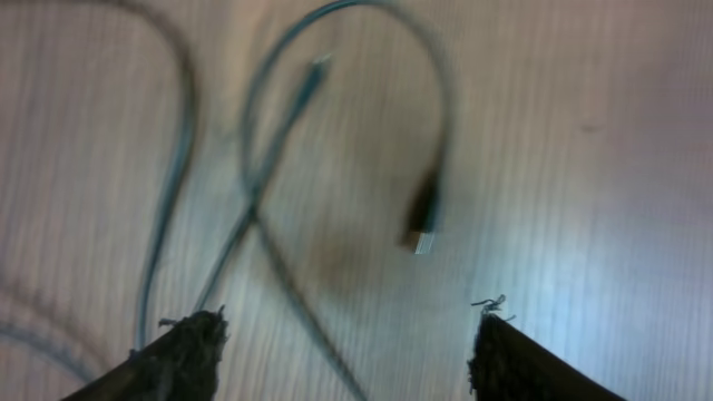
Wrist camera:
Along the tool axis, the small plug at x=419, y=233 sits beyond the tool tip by 11.9 cm.
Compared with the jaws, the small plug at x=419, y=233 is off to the right.
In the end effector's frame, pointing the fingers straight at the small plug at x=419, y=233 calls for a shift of 3.9 cm to the right and 3.8 cm down.
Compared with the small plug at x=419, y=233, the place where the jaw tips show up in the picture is lower.
